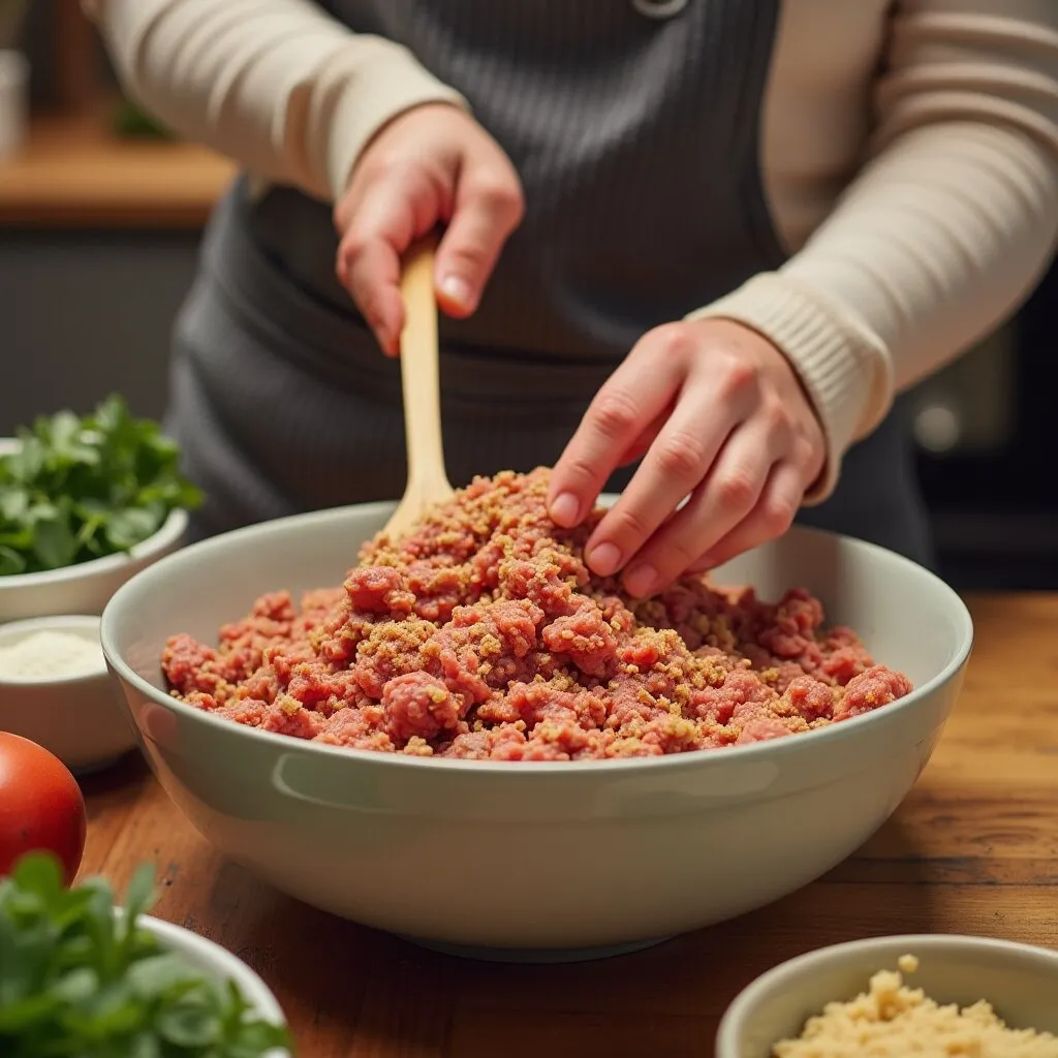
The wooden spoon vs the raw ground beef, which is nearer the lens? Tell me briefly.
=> Going with the raw ground beef.
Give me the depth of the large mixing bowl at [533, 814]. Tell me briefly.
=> Looks like 79 centimetres.
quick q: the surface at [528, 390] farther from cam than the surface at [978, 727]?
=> yes
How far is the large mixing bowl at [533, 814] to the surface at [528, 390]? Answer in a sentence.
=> That's roughly 50 centimetres.
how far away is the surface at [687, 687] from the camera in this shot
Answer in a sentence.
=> It's 91 centimetres away.
